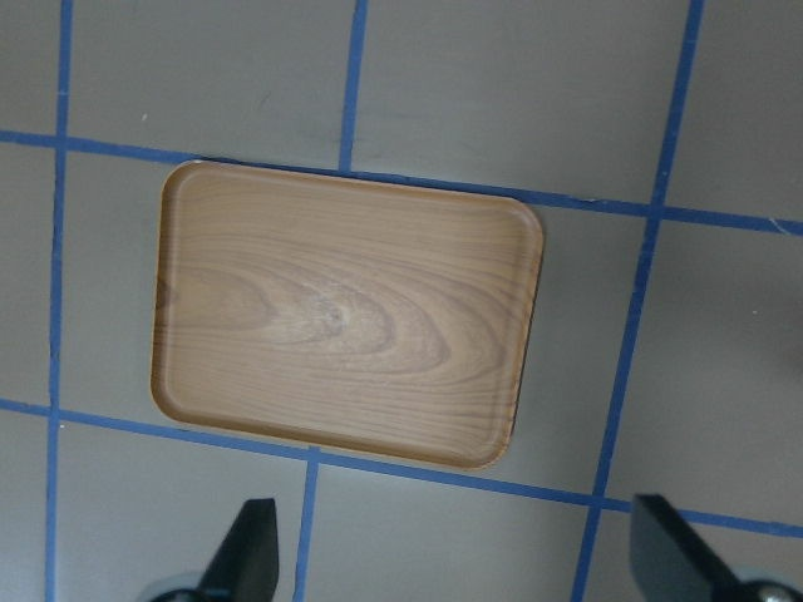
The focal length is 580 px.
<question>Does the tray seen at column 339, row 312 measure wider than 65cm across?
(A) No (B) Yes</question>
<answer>(A) No</answer>
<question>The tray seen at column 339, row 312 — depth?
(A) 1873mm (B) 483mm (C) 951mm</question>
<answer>(B) 483mm</answer>
